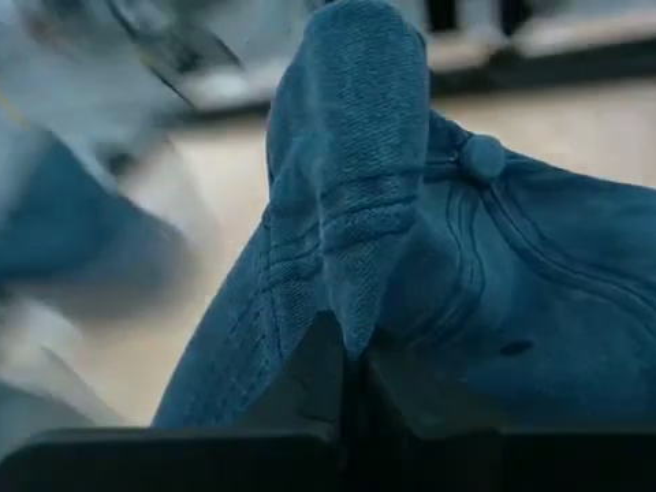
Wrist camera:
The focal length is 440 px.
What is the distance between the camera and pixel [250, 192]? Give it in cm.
Its depth is about 53.3 centimeters.
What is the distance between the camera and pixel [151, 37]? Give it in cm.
Its depth is about 242.7 centimeters.
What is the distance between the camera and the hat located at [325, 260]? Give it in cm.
Its depth is about 10.1 centimeters.
